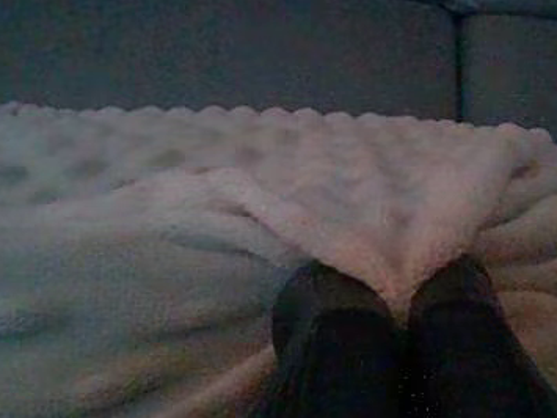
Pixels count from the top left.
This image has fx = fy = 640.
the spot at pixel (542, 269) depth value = 11 cm
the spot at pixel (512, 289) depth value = 10 cm
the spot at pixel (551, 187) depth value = 13 cm
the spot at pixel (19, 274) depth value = 11 cm
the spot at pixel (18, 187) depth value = 14 cm
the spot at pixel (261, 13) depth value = 52 cm
